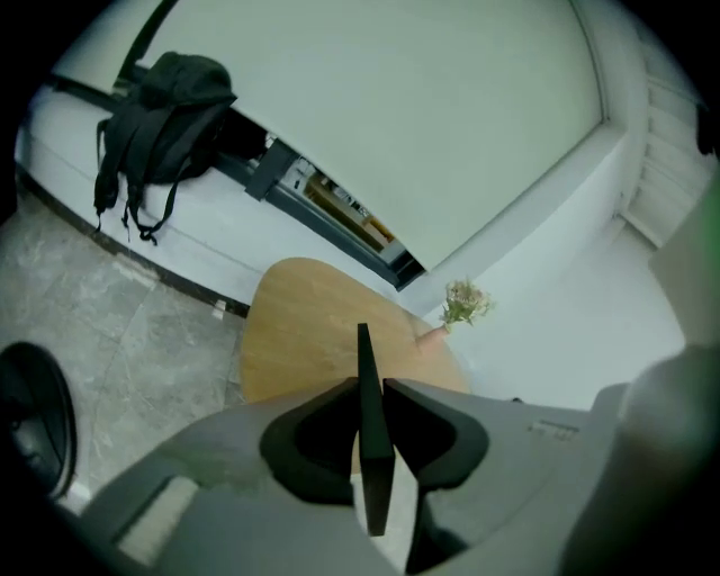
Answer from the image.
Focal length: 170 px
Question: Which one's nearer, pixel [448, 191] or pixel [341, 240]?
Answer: pixel [448, 191]

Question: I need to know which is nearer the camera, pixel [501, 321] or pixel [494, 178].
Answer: pixel [494, 178]

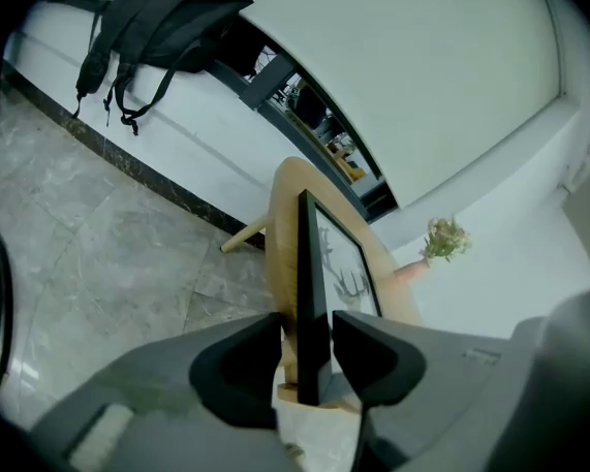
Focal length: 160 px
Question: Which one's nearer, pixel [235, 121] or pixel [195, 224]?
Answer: pixel [235, 121]

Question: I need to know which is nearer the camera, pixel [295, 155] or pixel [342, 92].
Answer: pixel [342, 92]

